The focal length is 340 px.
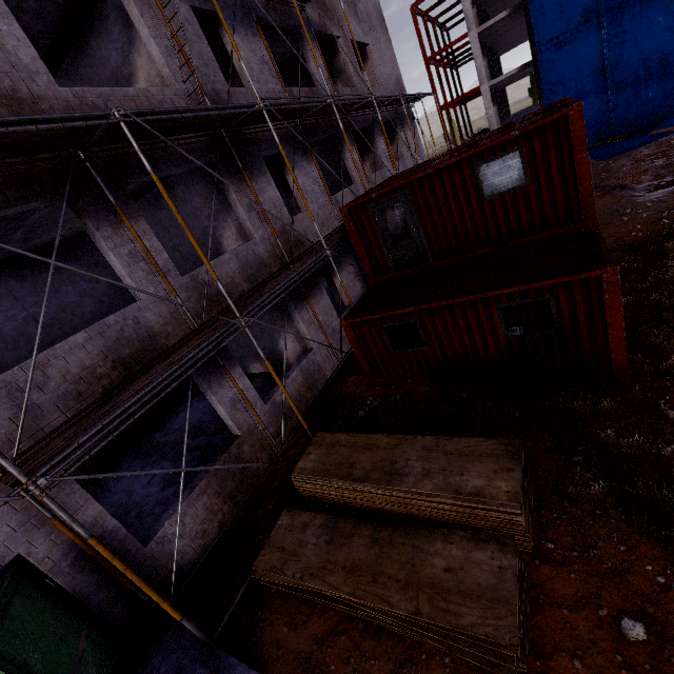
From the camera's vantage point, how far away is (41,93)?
616 centimetres

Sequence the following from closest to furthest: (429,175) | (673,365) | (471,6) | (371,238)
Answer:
1. (673,365)
2. (429,175)
3. (371,238)
4. (471,6)

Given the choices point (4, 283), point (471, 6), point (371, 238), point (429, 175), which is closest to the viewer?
point (429, 175)

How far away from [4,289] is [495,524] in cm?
1555

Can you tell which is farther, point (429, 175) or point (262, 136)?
point (262, 136)

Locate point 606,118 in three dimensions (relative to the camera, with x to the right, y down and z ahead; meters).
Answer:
(20.80, -16.89, 26.05)

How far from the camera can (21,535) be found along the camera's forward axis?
5.17 metres

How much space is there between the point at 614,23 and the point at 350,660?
37462 mm

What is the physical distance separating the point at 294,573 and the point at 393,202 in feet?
29.5

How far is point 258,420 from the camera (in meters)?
8.87

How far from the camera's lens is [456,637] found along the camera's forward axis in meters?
4.15

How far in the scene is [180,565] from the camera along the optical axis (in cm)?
700

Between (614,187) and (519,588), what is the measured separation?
798 inches

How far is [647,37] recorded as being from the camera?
23094 mm

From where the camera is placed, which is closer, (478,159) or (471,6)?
(478,159)

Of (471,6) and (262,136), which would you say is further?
(471,6)

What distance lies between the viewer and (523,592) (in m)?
4.29

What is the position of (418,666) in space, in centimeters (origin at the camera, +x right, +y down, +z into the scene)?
(107, 433, 443)

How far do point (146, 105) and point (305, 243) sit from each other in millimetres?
5669

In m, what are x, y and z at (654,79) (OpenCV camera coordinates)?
(22.58, -18.31, 23.97)

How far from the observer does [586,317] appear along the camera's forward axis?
671 centimetres

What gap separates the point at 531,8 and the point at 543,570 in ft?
117

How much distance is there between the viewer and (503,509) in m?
4.70
